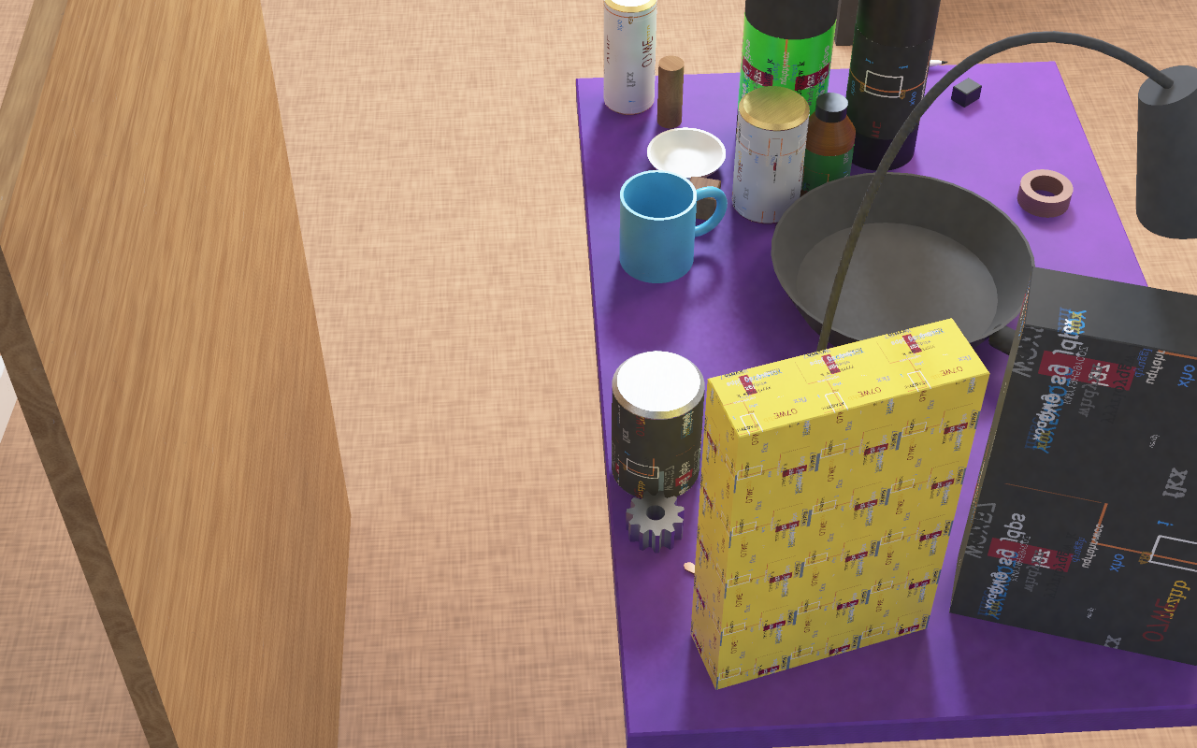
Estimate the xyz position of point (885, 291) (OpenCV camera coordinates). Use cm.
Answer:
(26.7, -7.7, 154.1)

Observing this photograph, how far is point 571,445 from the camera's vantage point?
94.32 inches

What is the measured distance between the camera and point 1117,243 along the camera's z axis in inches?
62.69

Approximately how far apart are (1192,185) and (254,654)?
0.90 m

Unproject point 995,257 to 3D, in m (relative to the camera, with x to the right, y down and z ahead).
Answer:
(0.373, -0.109, 1.556)

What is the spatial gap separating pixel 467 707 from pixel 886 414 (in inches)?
45.34

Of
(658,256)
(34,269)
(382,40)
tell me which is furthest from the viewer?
(382,40)

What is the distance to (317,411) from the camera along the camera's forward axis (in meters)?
2.00

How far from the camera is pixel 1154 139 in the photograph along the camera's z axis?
1.06 meters

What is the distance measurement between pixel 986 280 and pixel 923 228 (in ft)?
0.29

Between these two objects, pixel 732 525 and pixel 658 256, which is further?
pixel 658 256

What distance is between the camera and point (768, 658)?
4.069 ft

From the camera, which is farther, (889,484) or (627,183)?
(627,183)

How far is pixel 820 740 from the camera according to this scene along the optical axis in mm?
1243

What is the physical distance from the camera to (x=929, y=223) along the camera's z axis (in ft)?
5.25

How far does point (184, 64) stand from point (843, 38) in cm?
195.0

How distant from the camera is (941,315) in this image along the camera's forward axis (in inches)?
59.81
